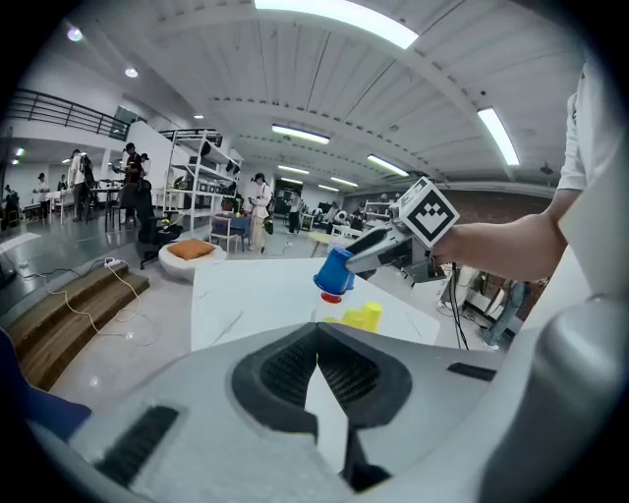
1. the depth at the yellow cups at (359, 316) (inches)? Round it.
About 12 inches.
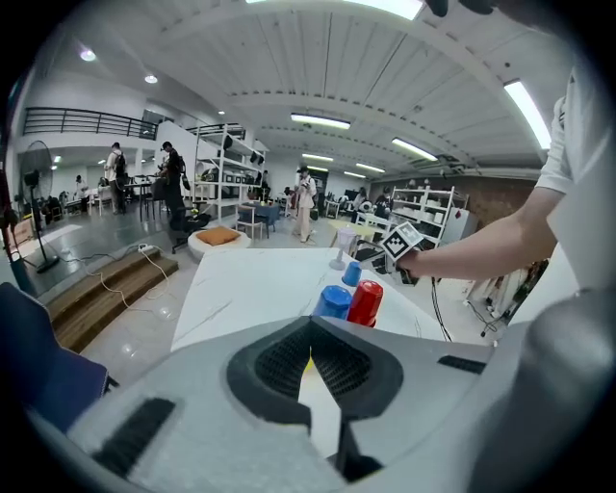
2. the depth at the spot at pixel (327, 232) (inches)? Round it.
About 161 inches.
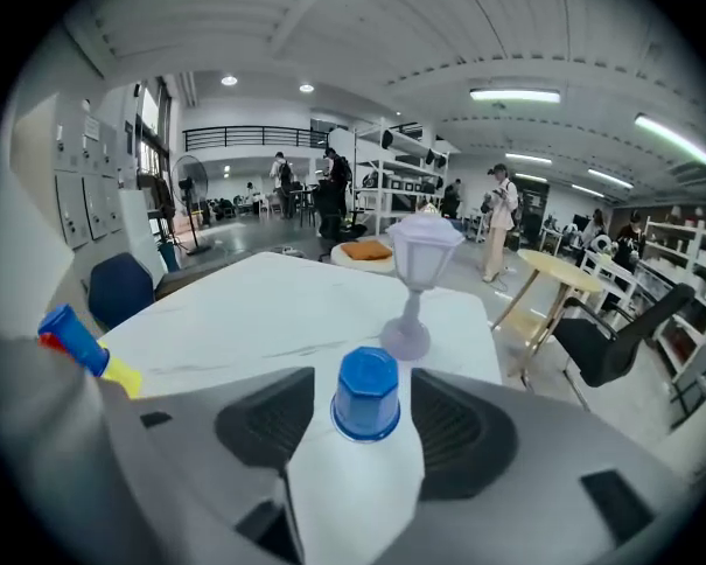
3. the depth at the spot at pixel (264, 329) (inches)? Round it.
About 11 inches.
